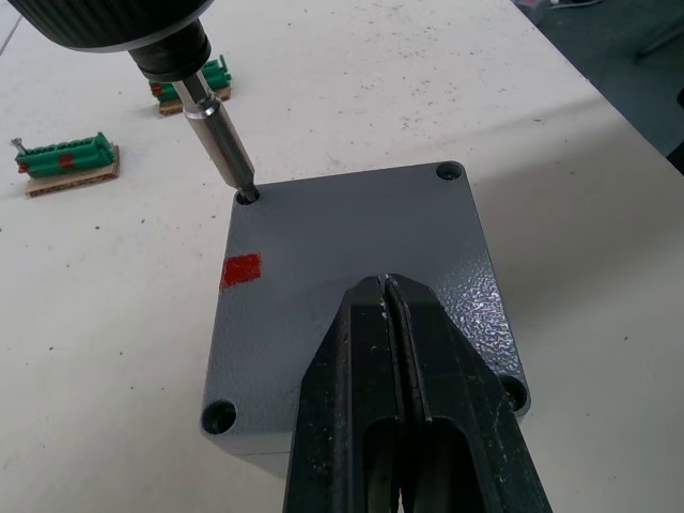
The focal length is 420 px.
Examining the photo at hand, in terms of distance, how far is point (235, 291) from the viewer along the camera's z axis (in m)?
0.113

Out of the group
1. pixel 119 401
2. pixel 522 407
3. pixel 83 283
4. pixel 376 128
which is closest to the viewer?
pixel 522 407

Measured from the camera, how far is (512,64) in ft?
0.841

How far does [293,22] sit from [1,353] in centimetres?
28.5

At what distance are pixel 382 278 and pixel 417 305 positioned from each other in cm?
3.2

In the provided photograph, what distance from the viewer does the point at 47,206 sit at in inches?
9.05

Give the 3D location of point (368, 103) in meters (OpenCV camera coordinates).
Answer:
(0.015, -0.091, 0.252)

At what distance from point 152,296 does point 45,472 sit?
2.90 inches

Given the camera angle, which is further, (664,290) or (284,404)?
(664,290)

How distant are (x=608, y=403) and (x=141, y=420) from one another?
0.165 m

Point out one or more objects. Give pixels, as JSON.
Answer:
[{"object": "lid", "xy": [352, 278]}]

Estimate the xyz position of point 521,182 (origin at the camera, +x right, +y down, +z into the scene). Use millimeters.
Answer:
(85, -35, 202)

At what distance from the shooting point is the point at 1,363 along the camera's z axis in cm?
17.7

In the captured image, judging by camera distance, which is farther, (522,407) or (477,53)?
(477,53)

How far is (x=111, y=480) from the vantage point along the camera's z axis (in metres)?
0.144

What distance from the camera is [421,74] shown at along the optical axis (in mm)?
263

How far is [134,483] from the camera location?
0.466 ft

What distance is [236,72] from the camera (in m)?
0.291
